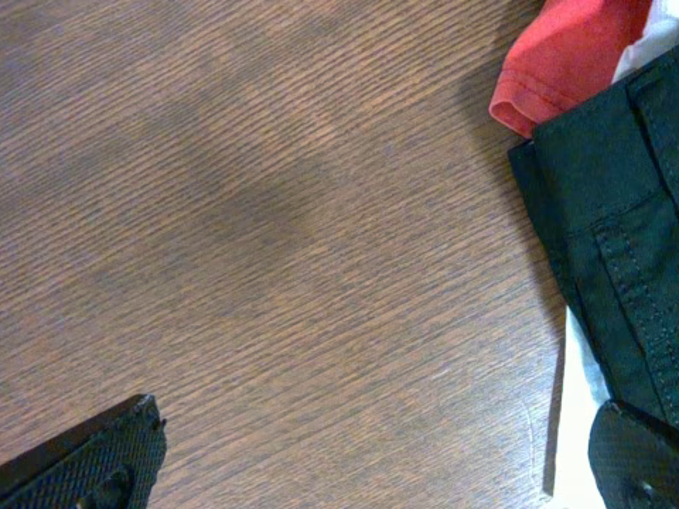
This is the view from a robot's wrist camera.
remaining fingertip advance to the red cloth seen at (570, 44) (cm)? Measured along the approach axis, the fingertips are short of the red cloth seen at (570, 44) by 12.5 cm.
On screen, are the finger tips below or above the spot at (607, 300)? In the image, the finger tips are below the spot at (607, 300).
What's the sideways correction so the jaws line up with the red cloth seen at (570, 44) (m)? Taken left-right from the claw, the red cloth seen at (570, 44) is located 0.075 m to the right.
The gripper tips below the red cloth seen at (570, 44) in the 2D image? Yes.
